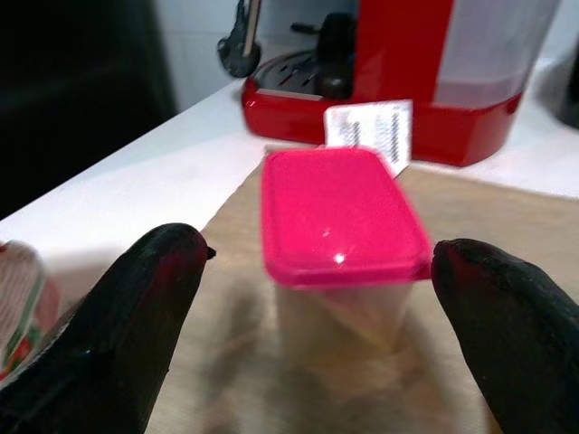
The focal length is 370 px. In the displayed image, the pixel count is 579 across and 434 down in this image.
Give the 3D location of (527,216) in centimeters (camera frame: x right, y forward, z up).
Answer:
(15.6, 23.7, -0.1)

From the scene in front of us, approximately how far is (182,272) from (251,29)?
1.003ft

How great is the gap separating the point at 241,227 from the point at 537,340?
18.0 cm

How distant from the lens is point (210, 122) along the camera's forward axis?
1.196 feet

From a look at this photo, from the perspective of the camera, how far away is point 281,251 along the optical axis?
0.123 metres

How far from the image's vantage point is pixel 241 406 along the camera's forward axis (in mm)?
140

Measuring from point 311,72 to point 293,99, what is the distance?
7.8 cm

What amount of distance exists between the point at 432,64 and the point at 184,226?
9.07 inches

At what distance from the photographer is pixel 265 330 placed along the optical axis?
6.48 inches

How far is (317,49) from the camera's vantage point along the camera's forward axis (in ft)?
1.421

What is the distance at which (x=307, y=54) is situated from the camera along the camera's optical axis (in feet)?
1.476

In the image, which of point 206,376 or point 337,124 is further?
point 337,124

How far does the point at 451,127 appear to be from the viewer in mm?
273

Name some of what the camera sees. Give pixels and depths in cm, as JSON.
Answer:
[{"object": "pink lid", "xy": [341, 220], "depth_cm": 13.5}]

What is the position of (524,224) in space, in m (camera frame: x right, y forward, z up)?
(0.149, 0.229, -0.006)

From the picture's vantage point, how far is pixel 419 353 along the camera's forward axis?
0.513 feet

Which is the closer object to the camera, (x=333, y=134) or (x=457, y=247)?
(x=457, y=247)
